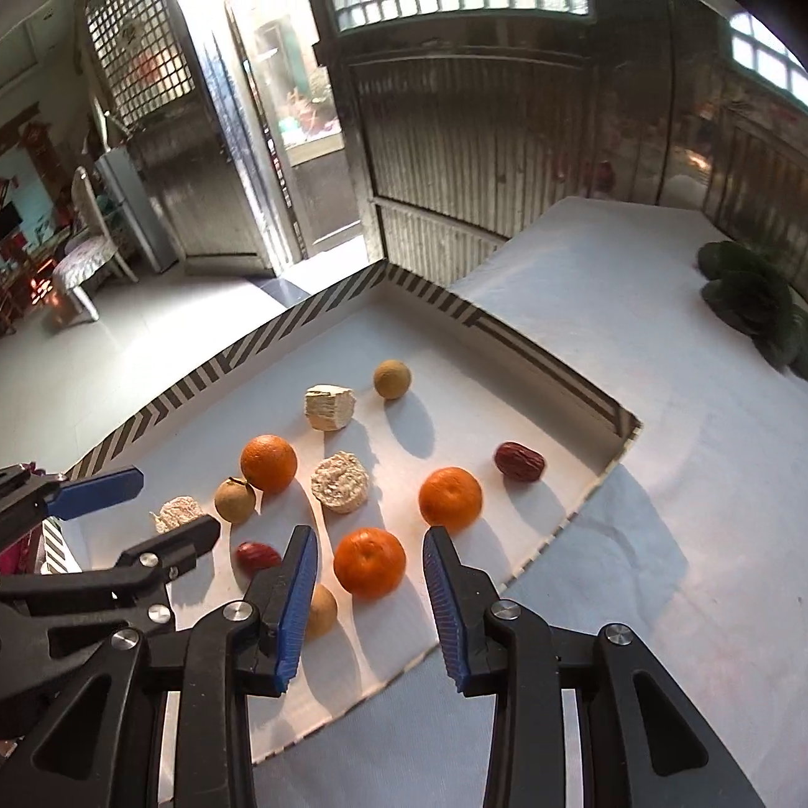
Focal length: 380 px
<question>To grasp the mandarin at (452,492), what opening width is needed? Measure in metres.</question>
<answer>0.03 m</answer>
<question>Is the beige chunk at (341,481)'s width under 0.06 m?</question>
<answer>Yes</answer>
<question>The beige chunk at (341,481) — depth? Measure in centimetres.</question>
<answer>20 cm</answer>
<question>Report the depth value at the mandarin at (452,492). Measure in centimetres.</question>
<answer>17 cm</answer>
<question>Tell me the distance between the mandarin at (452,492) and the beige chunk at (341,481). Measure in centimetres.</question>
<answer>6 cm</answer>
